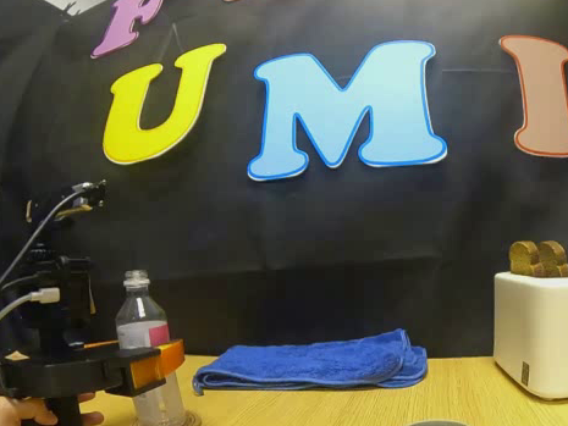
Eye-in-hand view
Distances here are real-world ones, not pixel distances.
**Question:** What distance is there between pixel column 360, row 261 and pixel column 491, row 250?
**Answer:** about 22.5 cm

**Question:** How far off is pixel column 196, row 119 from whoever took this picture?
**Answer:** about 76.8 cm

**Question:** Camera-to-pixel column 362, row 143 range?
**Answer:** about 67.2 cm

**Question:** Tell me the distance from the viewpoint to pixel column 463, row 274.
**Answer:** about 59.2 cm

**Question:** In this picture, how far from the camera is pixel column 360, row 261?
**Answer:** about 64.5 cm

